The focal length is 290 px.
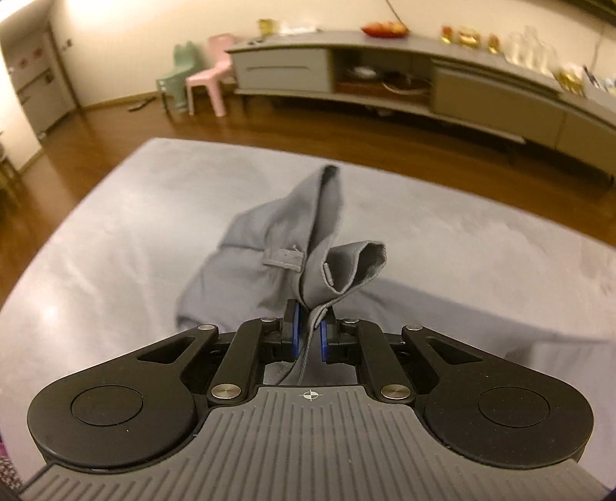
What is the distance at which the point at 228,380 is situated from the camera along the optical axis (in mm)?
60

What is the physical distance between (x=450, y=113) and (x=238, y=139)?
1053mm

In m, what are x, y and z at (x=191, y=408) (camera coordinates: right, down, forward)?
(-0.026, 0.033, 0.050)

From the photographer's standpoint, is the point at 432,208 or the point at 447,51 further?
the point at 447,51

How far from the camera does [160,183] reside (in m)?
0.455

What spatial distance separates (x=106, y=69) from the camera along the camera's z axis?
7.435 ft

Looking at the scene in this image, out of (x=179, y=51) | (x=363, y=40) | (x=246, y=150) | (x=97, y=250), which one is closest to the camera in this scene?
(x=97, y=250)

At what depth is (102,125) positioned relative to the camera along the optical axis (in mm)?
2322

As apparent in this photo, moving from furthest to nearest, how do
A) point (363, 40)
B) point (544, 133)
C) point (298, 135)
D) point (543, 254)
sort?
point (298, 135) → point (363, 40) → point (544, 133) → point (543, 254)

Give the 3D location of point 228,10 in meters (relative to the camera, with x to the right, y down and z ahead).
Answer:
(-0.582, -1.610, 1.387)

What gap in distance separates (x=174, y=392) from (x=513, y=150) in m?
1.462

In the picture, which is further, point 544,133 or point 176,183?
point 544,133

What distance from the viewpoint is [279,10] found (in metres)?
1.290

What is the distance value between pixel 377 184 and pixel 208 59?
2.163 m

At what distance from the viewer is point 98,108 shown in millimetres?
2926

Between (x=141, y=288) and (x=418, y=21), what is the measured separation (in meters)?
1.575

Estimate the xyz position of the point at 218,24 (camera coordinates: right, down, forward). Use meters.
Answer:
(-0.688, -1.596, 1.502)

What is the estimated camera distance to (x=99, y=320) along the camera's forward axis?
287 millimetres

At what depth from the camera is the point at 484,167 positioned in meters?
1.066

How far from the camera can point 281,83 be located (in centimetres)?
134.2

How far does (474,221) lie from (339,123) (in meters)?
1.246

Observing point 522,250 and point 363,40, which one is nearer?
point 522,250

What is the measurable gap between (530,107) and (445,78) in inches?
14.47
